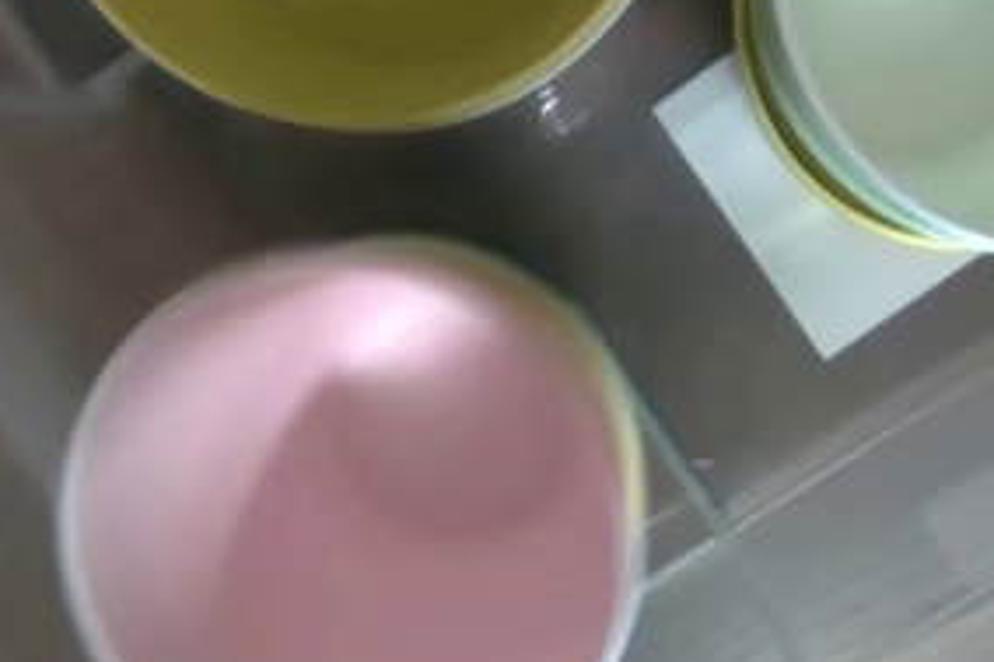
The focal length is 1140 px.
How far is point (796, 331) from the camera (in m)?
0.270
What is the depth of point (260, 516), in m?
0.159
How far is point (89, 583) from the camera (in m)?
0.152
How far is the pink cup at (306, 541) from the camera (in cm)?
15.3
